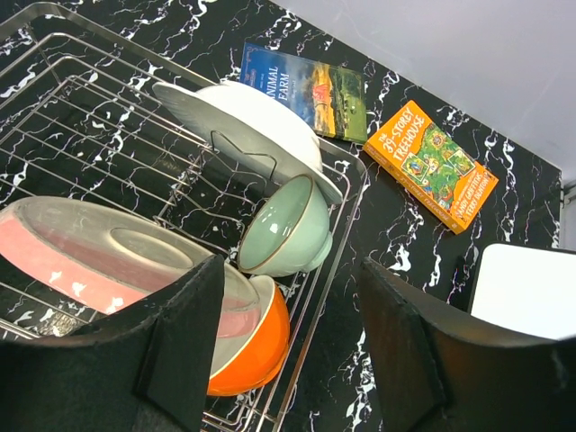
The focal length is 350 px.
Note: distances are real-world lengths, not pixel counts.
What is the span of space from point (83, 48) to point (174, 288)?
0.536 m

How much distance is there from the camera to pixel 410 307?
3.53 inches

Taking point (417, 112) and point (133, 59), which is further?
point (417, 112)

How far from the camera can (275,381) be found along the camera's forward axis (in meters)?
0.384

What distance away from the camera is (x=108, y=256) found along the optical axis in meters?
0.235

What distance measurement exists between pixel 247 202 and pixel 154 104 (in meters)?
0.192

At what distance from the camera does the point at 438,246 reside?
1.708 ft

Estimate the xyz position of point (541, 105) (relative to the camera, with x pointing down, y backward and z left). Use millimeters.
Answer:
(-194, -593, -425)

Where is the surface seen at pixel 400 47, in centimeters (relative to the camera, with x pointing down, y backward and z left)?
(-30.4, -61.7, -19.1)

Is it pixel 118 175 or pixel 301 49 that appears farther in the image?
pixel 301 49

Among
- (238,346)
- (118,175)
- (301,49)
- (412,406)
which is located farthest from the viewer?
(301,49)

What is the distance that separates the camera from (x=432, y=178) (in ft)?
1.776

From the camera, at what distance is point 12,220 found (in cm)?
20.8

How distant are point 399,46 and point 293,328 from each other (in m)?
0.514

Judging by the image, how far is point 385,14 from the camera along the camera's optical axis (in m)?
0.583

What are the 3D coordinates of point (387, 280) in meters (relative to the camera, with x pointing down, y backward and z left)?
(0.019, -0.112, -0.031)

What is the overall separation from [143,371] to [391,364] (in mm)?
65

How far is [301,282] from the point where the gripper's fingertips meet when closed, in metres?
0.295

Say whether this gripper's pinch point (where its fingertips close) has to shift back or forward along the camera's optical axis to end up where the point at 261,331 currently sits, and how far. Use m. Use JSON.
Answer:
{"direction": "forward", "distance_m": 0.117}

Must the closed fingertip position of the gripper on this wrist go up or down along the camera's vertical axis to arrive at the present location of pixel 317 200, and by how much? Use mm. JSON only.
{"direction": "up", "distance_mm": 38}

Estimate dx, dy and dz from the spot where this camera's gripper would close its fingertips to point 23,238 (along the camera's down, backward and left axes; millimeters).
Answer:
(-9, -48, 150)

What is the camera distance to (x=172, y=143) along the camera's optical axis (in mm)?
470

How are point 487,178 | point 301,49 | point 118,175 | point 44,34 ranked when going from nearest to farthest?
1. point 118,175
2. point 44,34
3. point 487,178
4. point 301,49

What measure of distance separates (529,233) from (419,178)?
0.738 ft

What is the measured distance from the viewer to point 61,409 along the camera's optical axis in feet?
0.169

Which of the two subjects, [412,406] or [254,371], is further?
[254,371]

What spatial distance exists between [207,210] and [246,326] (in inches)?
8.95
